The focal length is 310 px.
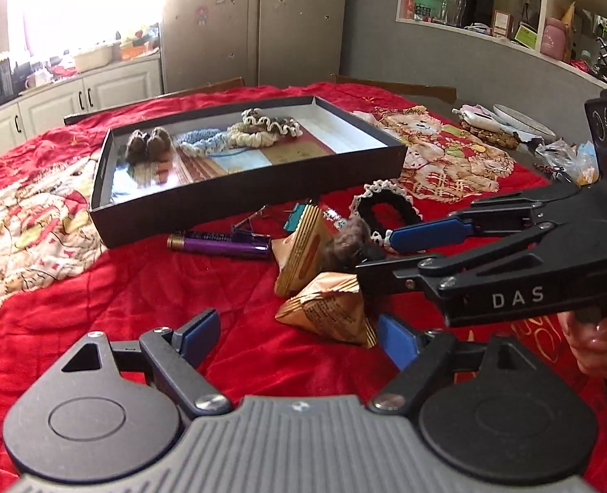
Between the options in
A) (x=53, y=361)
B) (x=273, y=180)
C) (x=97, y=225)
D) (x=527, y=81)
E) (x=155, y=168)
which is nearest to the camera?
(x=53, y=361)

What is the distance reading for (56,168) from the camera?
32.9cm

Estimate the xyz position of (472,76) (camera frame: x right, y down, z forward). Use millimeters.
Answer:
(626, -624, 874)

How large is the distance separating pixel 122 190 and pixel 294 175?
0.603ft

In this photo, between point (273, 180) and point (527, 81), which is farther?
point (527, 81)

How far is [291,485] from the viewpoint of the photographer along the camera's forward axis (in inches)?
1.51

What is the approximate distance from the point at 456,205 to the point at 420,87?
777 millimetres

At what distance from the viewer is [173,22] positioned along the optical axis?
3.187 feet

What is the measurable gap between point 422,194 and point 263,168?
17.6cm

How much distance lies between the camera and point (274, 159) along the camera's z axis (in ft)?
1.121

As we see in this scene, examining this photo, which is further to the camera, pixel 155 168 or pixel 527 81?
pixel 527 81

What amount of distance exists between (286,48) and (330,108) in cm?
115.2

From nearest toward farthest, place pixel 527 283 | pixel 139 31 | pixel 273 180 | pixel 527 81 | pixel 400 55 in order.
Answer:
pixel 527 283
pixel 273 180
pixel 527 81
pixel 400 55
pixel 139 31

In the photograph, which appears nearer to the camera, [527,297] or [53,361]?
[527,297]

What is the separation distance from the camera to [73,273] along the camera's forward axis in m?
0.199

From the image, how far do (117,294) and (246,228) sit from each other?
11.8 centimetres

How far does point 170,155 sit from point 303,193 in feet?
0.598

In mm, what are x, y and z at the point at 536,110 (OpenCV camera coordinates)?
(746, -430, 693)

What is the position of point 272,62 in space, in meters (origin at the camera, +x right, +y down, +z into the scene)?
(-0.151, -0.899, 1.298)

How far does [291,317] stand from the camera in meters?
0.175

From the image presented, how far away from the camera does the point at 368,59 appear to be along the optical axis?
1.333 metres

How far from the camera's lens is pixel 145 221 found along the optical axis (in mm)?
225

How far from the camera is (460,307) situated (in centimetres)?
11.1
